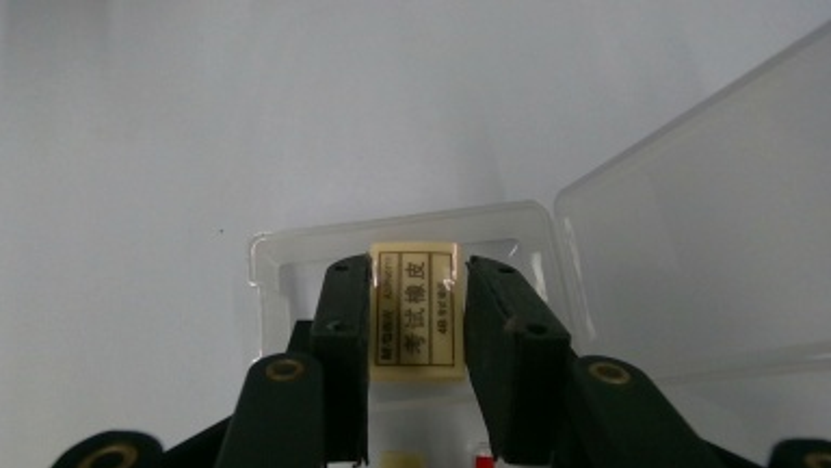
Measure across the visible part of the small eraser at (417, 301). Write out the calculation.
Real size ≈ 2.6 cm
Opposite edges: (417, 243), (417, 380)
Size in pixels = 380 − 243 = 137 px
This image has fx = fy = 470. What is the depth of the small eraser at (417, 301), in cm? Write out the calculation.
Distance = focal length × real size ÷ size in pixels = 470 × 2.6 ÷ 137 = 8.9 cm
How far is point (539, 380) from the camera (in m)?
0.068
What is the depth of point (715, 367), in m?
0.115
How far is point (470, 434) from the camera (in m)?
0.115
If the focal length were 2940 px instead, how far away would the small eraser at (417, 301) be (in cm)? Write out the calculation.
Distance = focal length × real size ÷ size in pixels = 2940 × 2.6 ÷ 137 = 55.8 cm
